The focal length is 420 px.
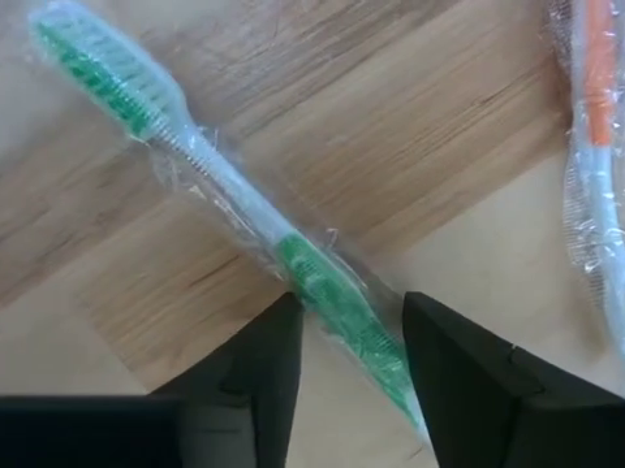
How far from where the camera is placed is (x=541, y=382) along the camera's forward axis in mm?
61

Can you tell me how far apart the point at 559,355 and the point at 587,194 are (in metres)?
0.041

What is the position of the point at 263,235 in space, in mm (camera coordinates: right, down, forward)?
(-11, 0, 98)

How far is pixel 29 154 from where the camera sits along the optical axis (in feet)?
0.303

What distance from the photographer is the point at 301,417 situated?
0.109 meters

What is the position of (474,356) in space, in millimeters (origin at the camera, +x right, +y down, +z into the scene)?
(27, 21, 69)

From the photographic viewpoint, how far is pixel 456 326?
0.083 metres

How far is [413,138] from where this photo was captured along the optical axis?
9.5 centimetres

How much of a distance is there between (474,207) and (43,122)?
0.098m

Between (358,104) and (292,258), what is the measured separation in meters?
0.037

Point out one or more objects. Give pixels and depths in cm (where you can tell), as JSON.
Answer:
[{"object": "orange-accented toothbrush", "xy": [600, 172], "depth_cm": 9.7}, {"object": "clear-wrapped toothbrush", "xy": [227, 195]}]

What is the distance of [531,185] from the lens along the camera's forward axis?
3.85 inches

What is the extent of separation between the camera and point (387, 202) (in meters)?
0.098

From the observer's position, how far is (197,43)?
8.9 centimetres

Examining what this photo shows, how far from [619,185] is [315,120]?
0.243 ft
